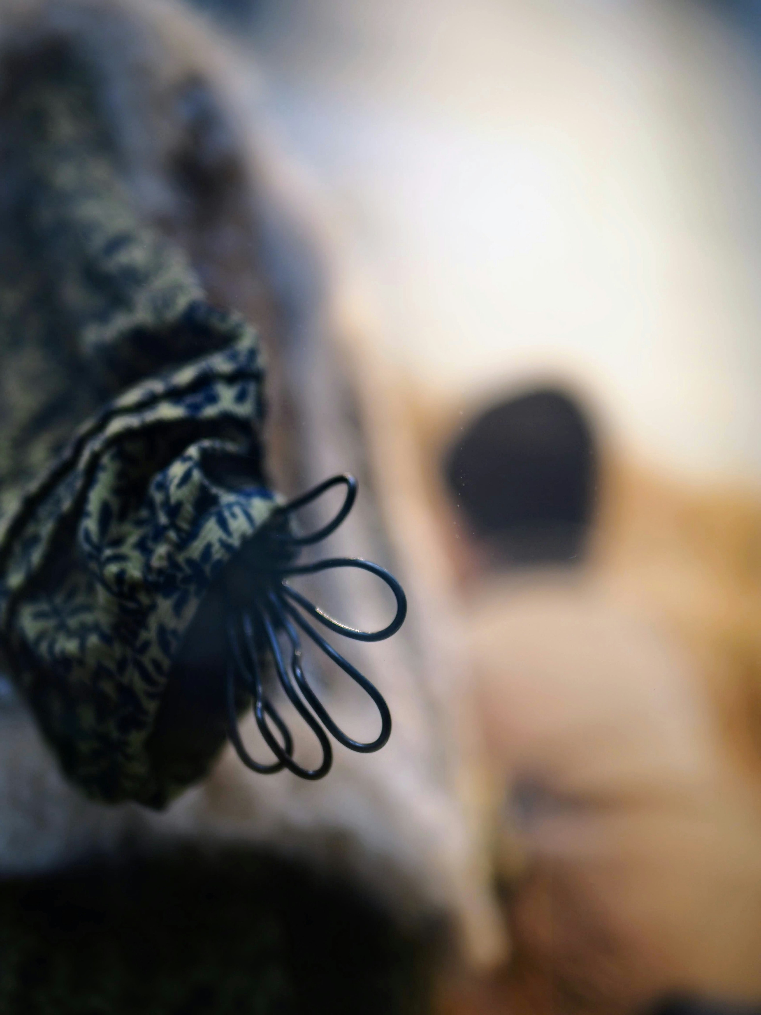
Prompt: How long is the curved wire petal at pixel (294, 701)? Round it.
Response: around 4 cm

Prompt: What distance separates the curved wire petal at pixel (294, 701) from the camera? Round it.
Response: around 16 cm

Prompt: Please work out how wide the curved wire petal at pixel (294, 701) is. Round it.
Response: around 1 cm

